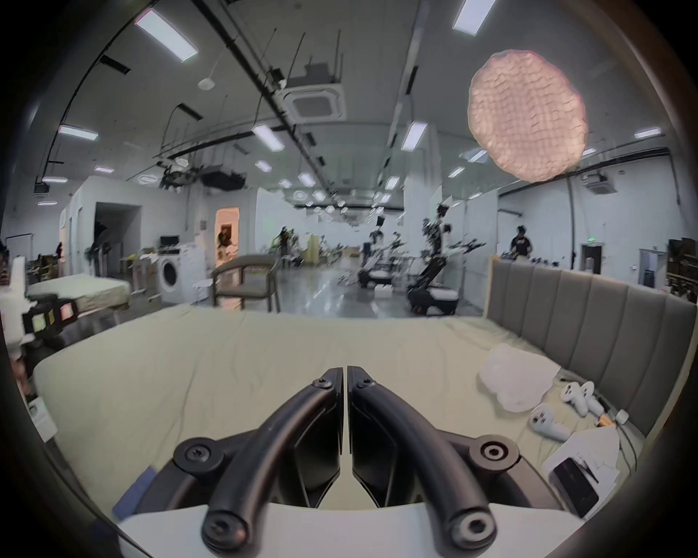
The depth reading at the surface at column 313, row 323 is 3 feet.
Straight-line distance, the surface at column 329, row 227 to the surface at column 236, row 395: 25 feet.
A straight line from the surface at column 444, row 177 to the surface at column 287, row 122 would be 21 feet long.
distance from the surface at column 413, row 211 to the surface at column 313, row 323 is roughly 19 feet
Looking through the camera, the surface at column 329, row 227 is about 25 feet away.
